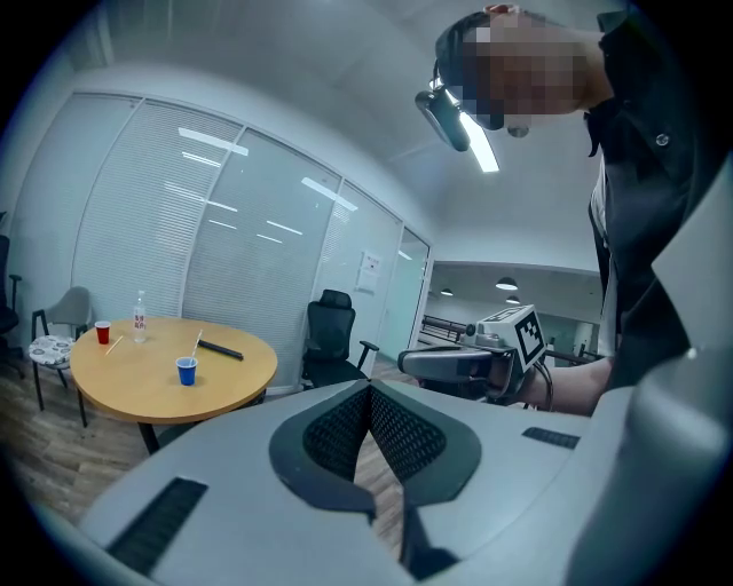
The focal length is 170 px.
Query: what is distance of the round wooden table at pixel (241, 385) to the camera
Answer in metres.
Result: 0.51 meters.
Query: what depth is the point at (512, 280) at
Answer in metres.
Result: 3.26 meters.
Query: If you stretched a string from the point at (272, 301) straight to the round wooden table at pixel (241, 385), how long would it be (metres)?
Result: 1.02 meters.
Query: Judging from the image, how far is the point at (260, 314) from the point at (330, 142) (metres)?
Result: 1.94 meters.
